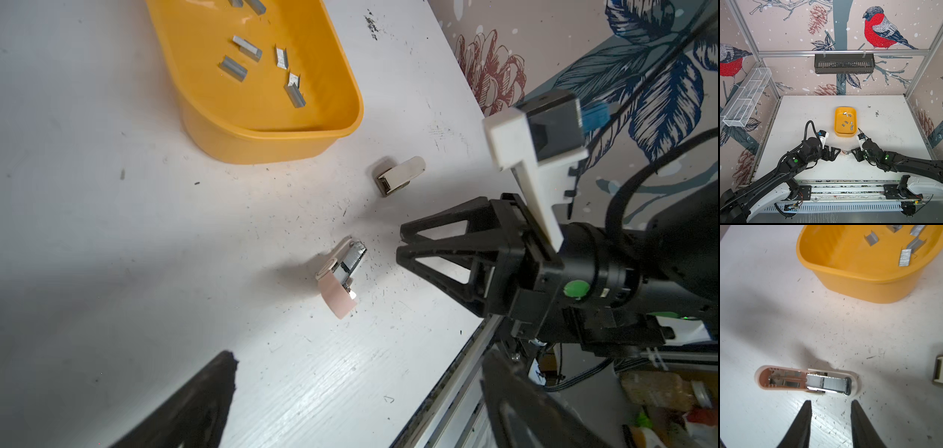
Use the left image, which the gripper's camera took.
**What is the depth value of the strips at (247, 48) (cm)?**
approximately 26.9 centimetres

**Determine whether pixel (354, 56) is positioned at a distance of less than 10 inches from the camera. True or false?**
false

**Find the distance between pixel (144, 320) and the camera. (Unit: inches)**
approximately 6.6 inches

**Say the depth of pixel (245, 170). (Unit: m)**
approximately 0.238 metres

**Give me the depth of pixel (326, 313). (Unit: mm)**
approximately 238 millimetres

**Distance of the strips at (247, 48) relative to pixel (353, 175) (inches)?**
approximately 6.7 inches

